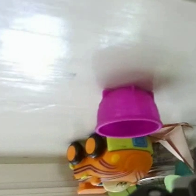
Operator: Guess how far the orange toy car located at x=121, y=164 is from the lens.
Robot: Around 41.7 cm.
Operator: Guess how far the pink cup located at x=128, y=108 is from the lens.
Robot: Around 28.1 cm.
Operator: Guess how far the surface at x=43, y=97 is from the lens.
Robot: Around 31.5 cm.
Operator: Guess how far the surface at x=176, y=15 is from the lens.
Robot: Around 20.0 cm.
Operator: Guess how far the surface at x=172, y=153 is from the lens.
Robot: Around 44.2 cm.
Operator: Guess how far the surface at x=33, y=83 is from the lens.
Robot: Around 28.8 cm.
